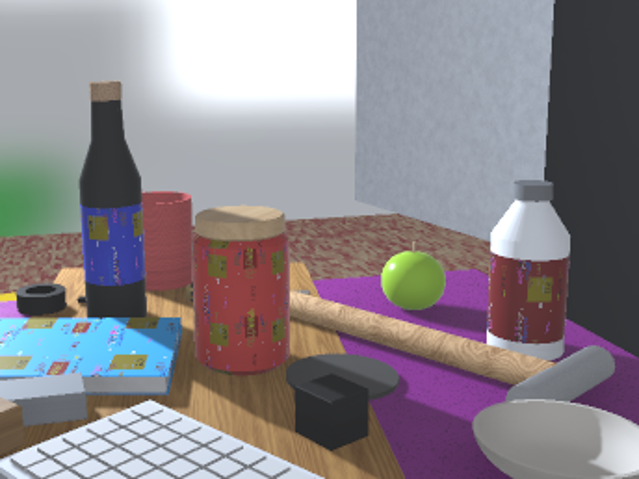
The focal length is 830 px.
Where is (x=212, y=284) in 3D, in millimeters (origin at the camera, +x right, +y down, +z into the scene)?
(-86, 36, 648)

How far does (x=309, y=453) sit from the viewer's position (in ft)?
1.79

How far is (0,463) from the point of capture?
0.49m

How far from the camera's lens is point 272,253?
649 mm

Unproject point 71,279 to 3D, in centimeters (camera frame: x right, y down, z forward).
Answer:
(-28.8, 4.7, 92.7)

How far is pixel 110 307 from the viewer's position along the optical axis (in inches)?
30.38

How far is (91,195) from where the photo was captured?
749 mm

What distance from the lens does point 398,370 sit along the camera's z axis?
0.69 m

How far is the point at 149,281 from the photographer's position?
2.909 feet

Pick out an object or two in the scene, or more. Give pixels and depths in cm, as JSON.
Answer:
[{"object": "hammer", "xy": [465, 351], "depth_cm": 67.7}]

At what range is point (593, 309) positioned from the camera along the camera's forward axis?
277.1cm
